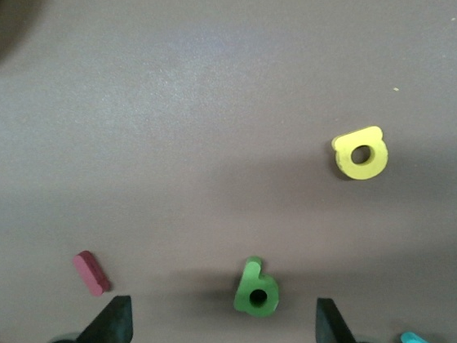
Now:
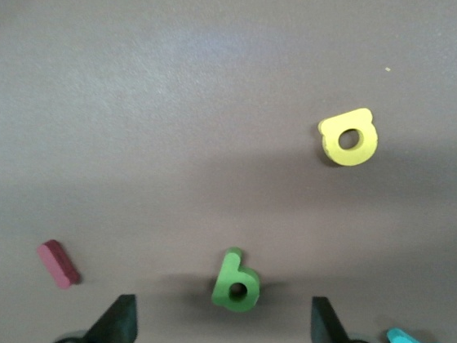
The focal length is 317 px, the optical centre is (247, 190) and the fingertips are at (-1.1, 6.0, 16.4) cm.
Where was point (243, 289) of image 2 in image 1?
[264, 295]
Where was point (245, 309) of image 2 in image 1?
[265, 314]
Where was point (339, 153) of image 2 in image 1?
[351, 167]
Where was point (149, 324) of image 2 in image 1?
[174, 329]
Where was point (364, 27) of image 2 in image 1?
[373, 51]
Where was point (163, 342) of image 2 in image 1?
out of view
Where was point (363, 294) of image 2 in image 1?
[376, 299]
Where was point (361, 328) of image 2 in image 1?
[375, 332]
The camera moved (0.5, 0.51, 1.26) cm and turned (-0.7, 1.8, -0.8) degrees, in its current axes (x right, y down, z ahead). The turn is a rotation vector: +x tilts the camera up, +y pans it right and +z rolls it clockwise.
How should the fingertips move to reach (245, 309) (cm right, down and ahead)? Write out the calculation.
Match in image 1: (265, 314)
Lens distortion: small
Corrected for the turn = (265, 314) rotated by (0.7, -1.8, 0.8) degrees = (253, 310)
Shift in x = 253 - 245 = 8 px, too small to triangulate
Estimated depth: about 17.1 cm
Right of the camera = (x - centre x) * depth / focal length = (245 - 247) * 17.1 / 317 = -0.1 cm
Down from the camera = (y - centre y) * depth / focal length = (309 - 190) * 17.1 / 317 = 6.4 cm
Offset = (right, down, depth) - fingertips = (-0.1, 6.4, 17.1) - (-1.1, 6.0, 16.4) = (1.0, 0.4, 0.7) cm
Would the fingertips close on that exact spot? maybe
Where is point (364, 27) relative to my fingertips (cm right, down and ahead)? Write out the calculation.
Match in image 1: (373, 51)
Lens distortion: small
Corrected for the turn = (373, 51) rotated by (0.7, -1.8, 0.8) degrees = (364, 50)
Shift in y = 50 - 27 = 23 px
Pixels from centre = 50 - 190 = -140 px
Depth = (focal length * move down - pixels from centre * move ahead) / shift = (317 * 0.51 - (-140) * 1.26) / 23 = (161.67 - (-176.4)) / 23 = 338.07 / 23 = 14.7 cm
Right of the camera: about 5.5 cm
Down from the camera: about -7.7 cm
Offset = (right, down, depth) - fingertips = (5.5, -7.7, 14.7) - (-1.1, 6.0, 16.4) = (6.6, -13.7, -1.7) cm
Would the fingertips close on that exact spot? no
